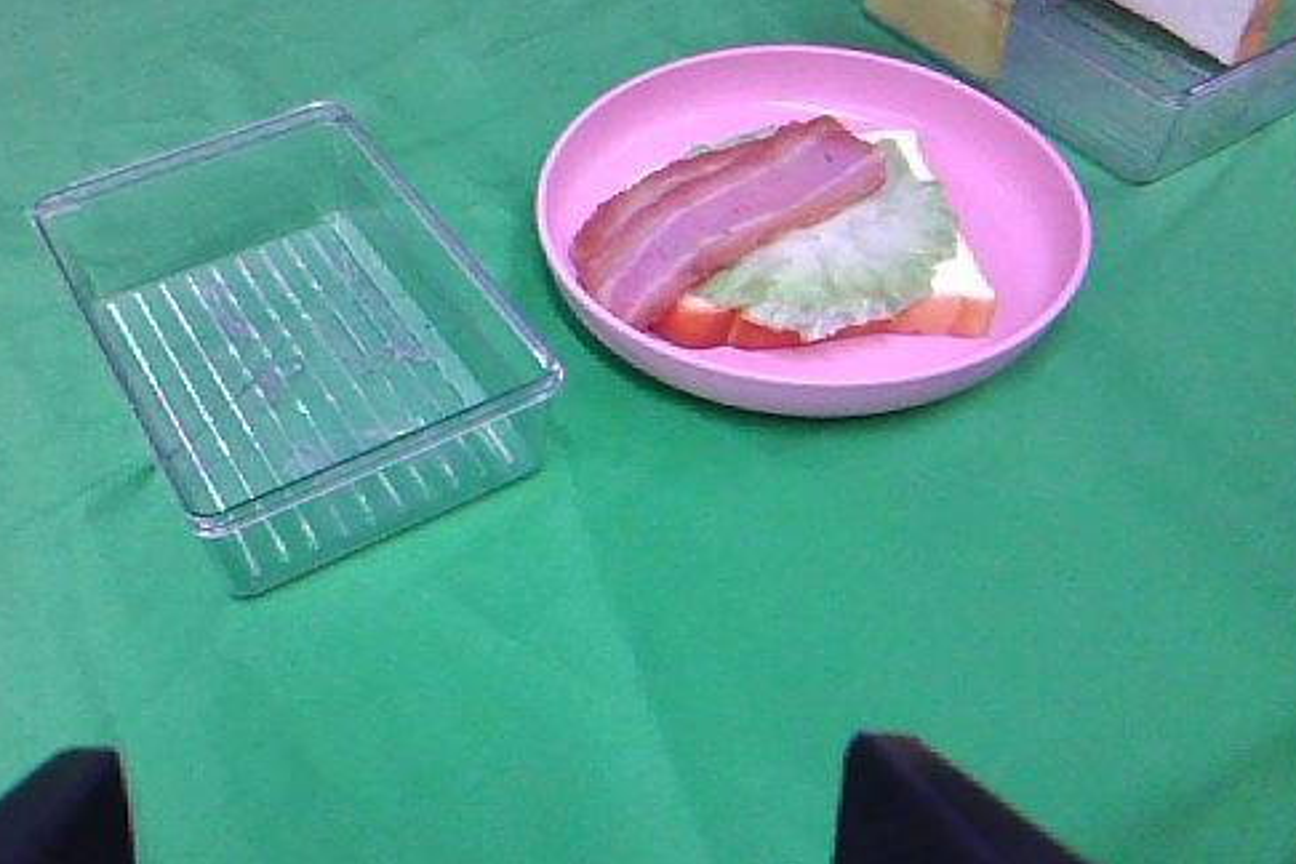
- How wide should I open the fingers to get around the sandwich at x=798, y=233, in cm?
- I'd estimate 14.8 cm.
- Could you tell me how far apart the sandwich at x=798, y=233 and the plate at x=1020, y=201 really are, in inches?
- approx 3.9 in
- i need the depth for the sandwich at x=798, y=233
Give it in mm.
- 507 mm.
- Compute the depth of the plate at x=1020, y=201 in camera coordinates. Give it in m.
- The depth is 0.532 m.
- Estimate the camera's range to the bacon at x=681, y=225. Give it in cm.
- Around 50.5 cm.
